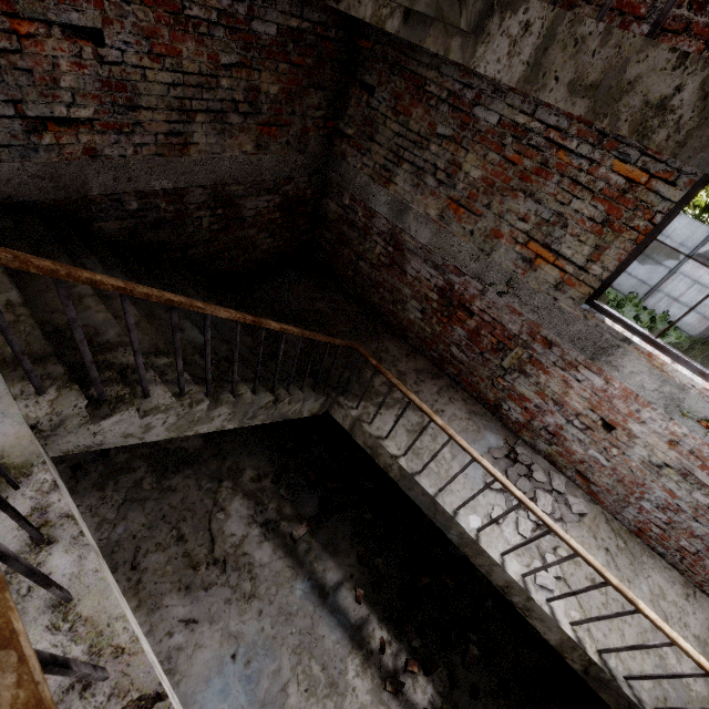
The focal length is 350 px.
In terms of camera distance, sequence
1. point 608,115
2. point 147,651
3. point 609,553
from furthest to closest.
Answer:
point 609,553
point 608,115
point 147,651

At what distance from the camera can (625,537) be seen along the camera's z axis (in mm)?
3975

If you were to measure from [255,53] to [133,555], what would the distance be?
18.1 ft

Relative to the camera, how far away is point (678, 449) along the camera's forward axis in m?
3.41

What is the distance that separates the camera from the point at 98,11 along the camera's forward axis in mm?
2525

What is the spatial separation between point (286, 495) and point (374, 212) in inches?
160

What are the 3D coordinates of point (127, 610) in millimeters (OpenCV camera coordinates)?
(-836, 946, 1308)

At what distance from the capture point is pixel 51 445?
167 cm

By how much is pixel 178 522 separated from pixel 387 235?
15.0 feet

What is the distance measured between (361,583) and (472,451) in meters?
2.67

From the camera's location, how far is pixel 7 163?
2703mm

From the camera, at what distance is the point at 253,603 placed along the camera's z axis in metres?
4.12

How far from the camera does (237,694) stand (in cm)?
360

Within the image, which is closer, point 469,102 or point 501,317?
point 469,102

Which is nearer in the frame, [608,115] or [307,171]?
[608,115]

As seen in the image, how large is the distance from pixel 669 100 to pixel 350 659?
5.38 meters

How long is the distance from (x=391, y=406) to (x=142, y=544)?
340 cm

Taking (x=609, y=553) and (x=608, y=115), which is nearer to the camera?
(x=608, y=115)

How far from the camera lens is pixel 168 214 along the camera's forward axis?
12.6 feet

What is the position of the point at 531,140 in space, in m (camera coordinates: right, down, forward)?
(1.62, -1.97, 3.26)

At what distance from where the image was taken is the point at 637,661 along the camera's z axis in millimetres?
3131

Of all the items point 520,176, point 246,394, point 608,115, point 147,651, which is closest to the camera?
point 147,651

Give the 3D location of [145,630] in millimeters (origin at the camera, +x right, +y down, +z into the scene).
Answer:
(-2194, 2904, 3725)
